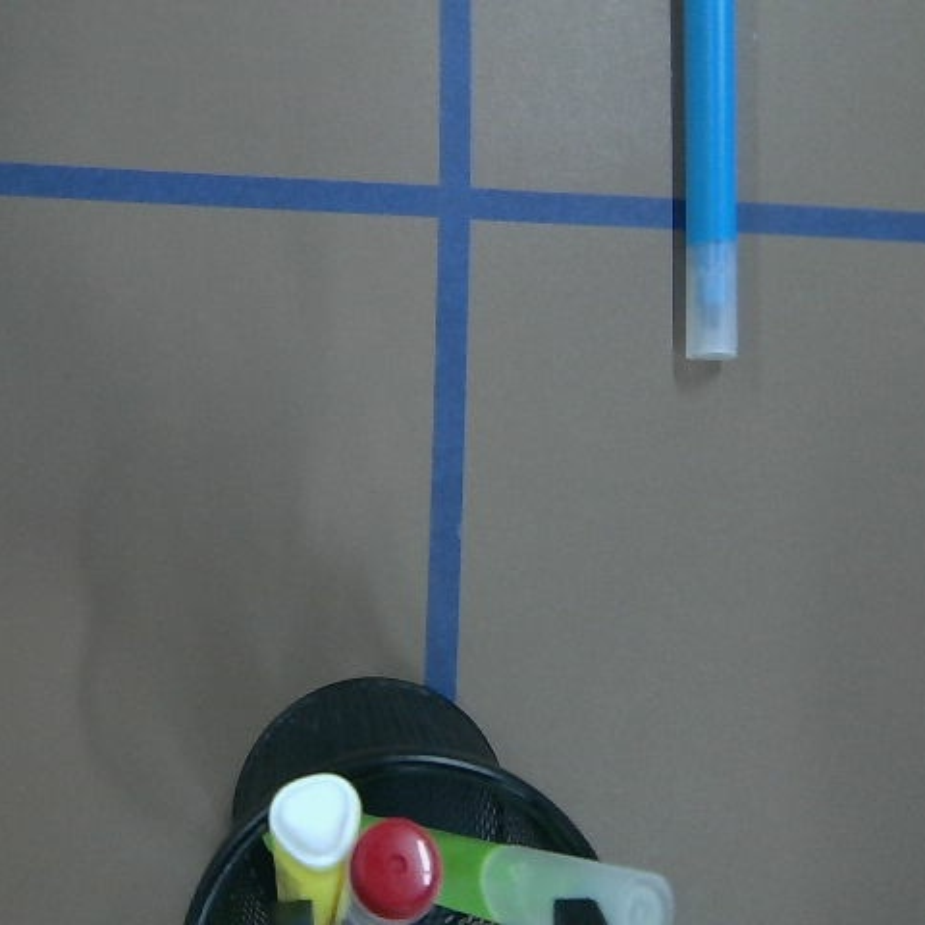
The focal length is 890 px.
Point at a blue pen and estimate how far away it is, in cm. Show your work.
Position in the image: (712, 139)
Edge pixels: (687, 180), (735, 179)
Span in the image = √((735 − 687)² + (180 − 179)²) = 48 px
Actual span ≈ 1.4 cm
Distance from the camera = focal length × actual span ÷ span in the image = 890 × 1.4 ÷ 48 = 26.0 cm
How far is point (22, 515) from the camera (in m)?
0.268
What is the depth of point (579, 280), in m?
0.284
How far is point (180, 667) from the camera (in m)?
0.270
